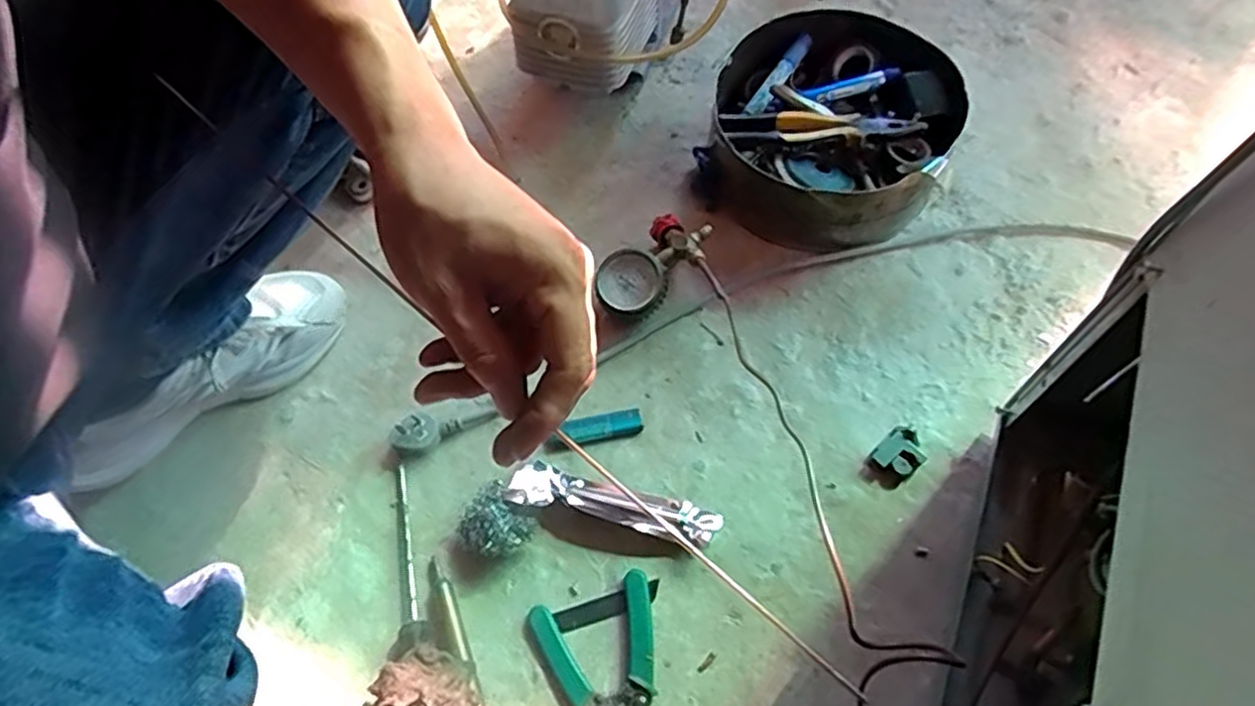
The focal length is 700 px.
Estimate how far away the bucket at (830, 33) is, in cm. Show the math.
Edges: (710, 124), (965, 124)
Actual span ≈ 26.3 cm
Span in pixels = 965 − 710 = 255 px
Depth = focal length × actual span ÷ span in pixels = 700 × 26.3 ÷ 255 = 72.2 cm
